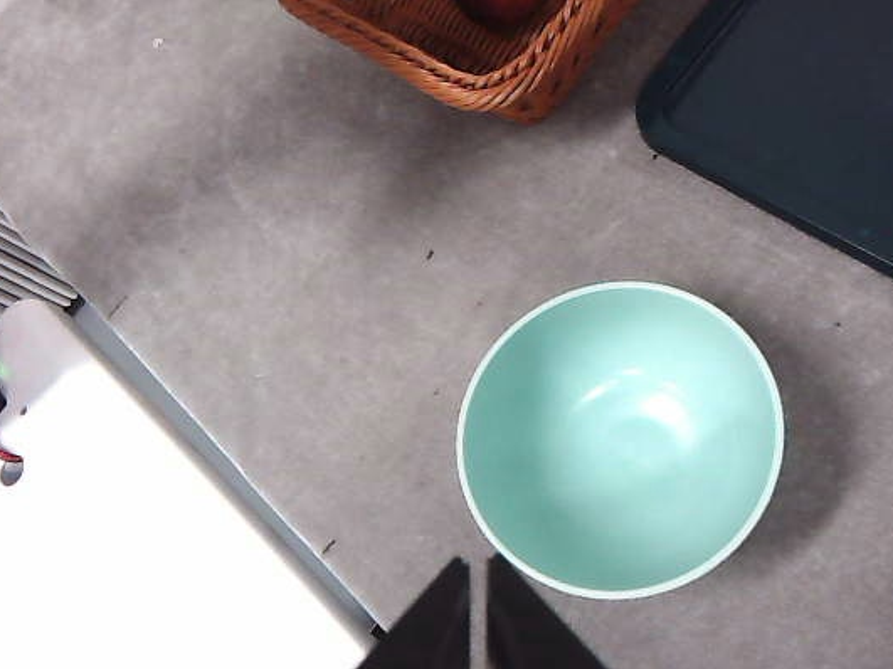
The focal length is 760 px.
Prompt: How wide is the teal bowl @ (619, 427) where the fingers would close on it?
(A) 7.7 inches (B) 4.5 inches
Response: B

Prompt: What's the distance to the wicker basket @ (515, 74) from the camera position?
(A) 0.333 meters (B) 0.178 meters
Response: A

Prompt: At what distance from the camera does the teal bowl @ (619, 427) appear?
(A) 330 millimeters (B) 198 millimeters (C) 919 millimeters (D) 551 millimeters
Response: A

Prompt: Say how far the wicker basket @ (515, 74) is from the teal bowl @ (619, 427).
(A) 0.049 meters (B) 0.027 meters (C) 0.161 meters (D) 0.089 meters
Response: C

